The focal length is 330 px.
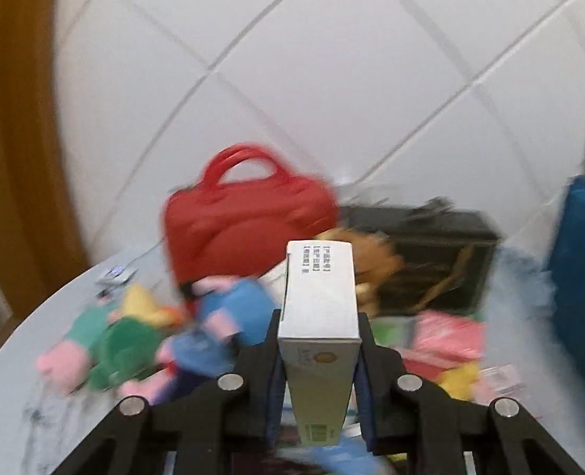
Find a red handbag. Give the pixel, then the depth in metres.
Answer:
(244,220), 0.473 metres

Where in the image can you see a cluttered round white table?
[17,388]

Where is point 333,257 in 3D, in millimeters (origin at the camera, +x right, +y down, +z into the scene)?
(14, 7, 109)

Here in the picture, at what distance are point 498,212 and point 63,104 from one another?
1.179 m

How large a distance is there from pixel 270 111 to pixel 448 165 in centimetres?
42.3

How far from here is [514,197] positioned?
70.2 cm

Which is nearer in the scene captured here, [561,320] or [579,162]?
[561,320]

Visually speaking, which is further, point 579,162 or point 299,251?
point 579,162

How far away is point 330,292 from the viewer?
0.098m

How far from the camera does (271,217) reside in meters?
0.484

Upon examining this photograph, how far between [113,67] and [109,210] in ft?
1.210

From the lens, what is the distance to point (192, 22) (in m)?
0.559

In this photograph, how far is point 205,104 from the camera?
644 millimetres

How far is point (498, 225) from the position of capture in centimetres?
73.8

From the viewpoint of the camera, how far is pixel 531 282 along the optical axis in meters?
0.605

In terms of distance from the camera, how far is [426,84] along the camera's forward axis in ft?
1.978

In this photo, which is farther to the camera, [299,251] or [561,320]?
[561,320]

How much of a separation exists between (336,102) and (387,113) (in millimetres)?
114

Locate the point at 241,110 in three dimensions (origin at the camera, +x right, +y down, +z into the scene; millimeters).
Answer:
(-111, -269, 649)

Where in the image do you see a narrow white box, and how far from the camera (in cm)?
[319, 304], 9.6 cm
